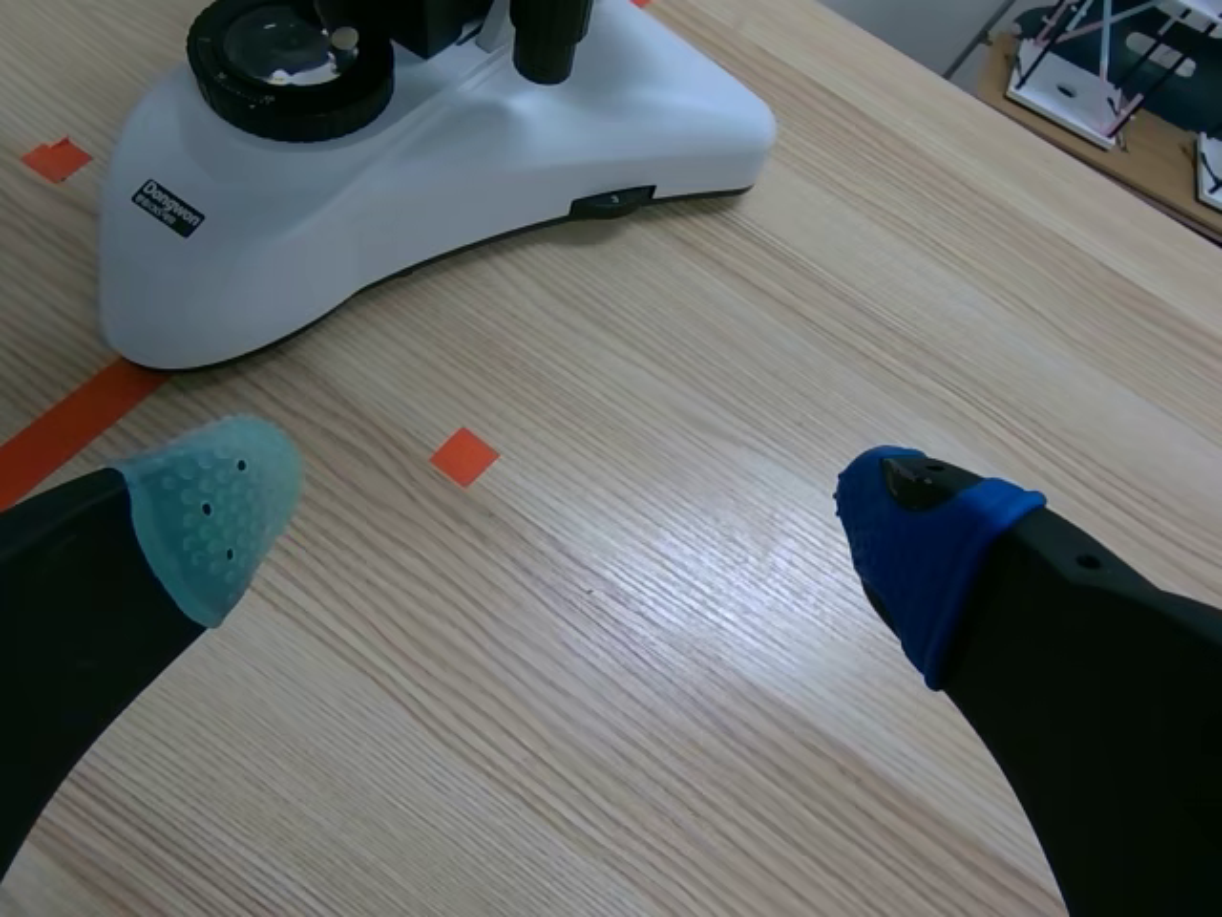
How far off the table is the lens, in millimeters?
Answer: 268 millimeters.
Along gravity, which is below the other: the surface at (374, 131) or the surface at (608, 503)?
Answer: The surface at (608, 503).
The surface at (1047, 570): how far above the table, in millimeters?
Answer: 203 millimeters.
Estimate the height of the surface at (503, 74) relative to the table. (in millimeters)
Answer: 68 millimeters.
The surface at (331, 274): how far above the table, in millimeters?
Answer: 36 millimeters.
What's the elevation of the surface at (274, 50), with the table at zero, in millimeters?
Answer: 86 millimeters.
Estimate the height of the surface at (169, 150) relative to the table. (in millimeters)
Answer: 61 millimeters.
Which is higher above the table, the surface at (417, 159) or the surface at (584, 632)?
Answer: The surface at (417, 159).
